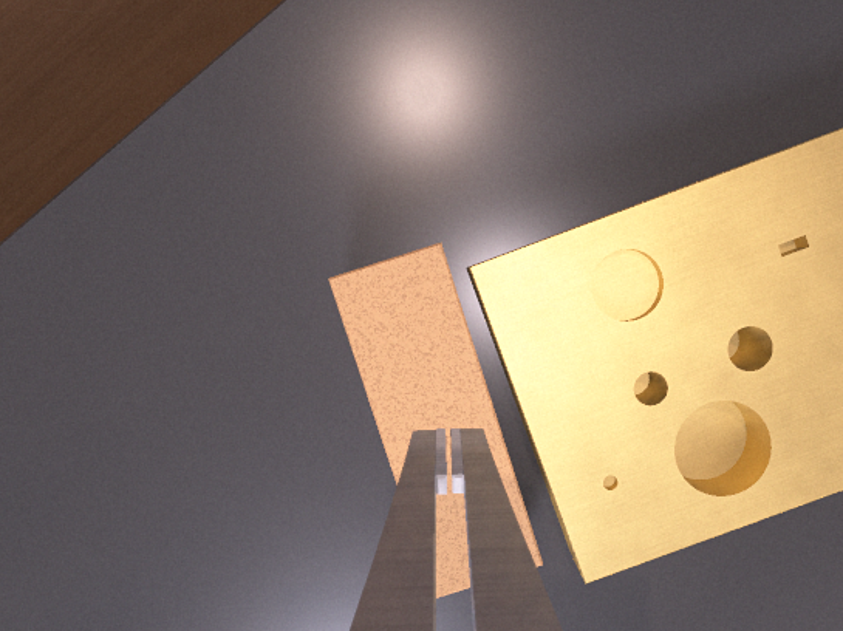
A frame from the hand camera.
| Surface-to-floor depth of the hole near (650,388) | 2.2 cm |
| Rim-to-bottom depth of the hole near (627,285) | 0.5 cm |
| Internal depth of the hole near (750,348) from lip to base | 2.7 cm |
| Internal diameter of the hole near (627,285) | 2.7 cm |
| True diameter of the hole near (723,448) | 3.7 cm |
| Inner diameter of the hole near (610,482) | 0.6 cm |
